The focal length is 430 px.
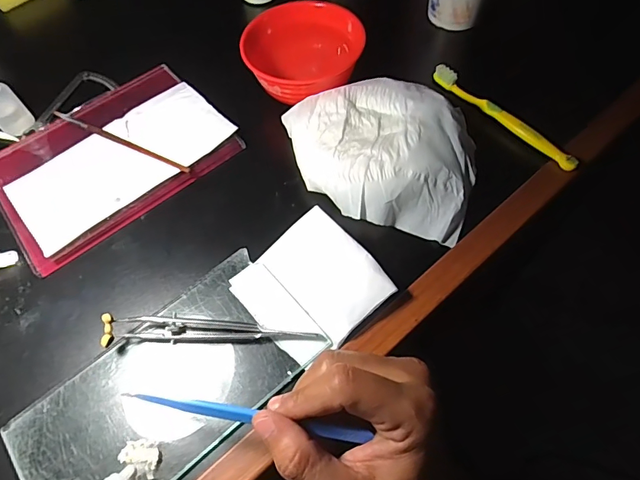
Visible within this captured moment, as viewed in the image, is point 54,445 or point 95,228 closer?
point 54,445

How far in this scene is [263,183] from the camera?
1.232 ft

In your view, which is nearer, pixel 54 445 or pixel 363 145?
pixel 54 445

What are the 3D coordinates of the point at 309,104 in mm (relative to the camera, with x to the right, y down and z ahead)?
(-9, -117, 371)

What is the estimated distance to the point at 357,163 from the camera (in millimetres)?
336

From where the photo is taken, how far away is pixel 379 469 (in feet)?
0.72

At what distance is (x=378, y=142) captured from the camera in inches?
13.56

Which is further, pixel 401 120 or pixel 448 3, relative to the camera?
pixel 448 3

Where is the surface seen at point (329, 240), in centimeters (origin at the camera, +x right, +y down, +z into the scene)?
(0.7, 0.0, 33.1)

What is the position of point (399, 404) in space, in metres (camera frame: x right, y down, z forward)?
(0.039, 0.080, 0.213)

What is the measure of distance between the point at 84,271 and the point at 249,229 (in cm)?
13.5

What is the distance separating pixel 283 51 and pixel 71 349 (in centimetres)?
31.0

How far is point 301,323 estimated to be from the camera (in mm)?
312

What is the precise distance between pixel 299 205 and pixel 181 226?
100 mm

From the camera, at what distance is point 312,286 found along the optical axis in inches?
12.69

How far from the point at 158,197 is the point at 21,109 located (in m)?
0.18

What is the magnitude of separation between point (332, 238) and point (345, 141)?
81 millimetres

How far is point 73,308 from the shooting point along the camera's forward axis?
32.9cm

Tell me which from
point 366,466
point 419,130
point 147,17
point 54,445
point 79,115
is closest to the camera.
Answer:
point 366,466

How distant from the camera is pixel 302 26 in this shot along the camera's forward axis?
1.295ft

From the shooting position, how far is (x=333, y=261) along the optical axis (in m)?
0.33

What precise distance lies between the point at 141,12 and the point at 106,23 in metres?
0.05

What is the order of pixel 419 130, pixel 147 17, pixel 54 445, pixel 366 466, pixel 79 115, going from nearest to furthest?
pixel 366 466
pixel 54 445
pixel 419 130
pixel 79 115
pixel 147 17
